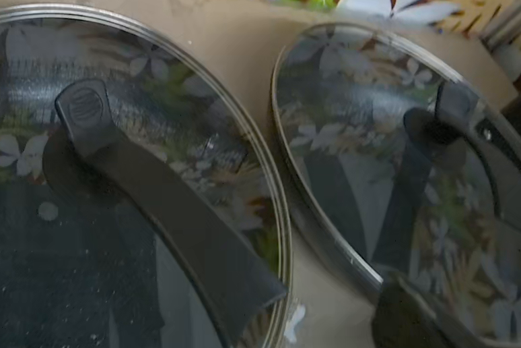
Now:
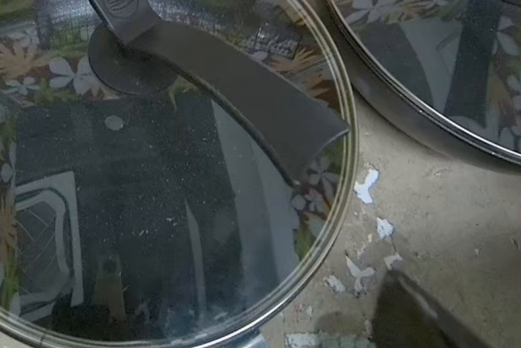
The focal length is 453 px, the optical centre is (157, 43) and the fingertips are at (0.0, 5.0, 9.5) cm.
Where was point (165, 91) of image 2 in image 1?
[112, 208]
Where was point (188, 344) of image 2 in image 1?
out of view
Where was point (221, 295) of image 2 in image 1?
out of view
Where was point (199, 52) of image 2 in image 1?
[153, 187]
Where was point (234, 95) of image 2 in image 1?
[181, 242]
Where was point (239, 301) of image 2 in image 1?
out of view
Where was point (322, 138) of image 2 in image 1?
[258, 301]
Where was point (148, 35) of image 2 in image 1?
[106, 152]
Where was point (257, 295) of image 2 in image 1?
out of view
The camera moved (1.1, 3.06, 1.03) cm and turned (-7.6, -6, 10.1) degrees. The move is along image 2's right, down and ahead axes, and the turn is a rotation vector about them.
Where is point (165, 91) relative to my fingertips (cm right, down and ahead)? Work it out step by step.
In image 1: (112, 208)
Lens distortion: small, but non-square pixels can throw off triangulation
Depth by eye ≈ 27.9 cm
Right of the camera ≈ 0.5 cm
Down from the camera ≈ 2.7 cm
From the fingertips = (right, down, depth) - fingertips = (0.5, 2.7, 27.9) - (0.0, 5.0, 9.5) = (0.5, -2.3, 18.4) cm
Between the fingers? no
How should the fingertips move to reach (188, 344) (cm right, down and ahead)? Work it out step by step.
In image 1: out of view, so can't triangulate
Depth by eye ≈ 22.8 cm
Right of the camera ≈ 1.6 cm
Down from the camera ≈ 14.2 cm
From the fingertips = (right, down, depth) - fingertips = (1.6, 14.2, 22.8) - (0.0, 5.0, 9.5) = (1.6, 9.2, 13.3) cm
Between the fingers? no
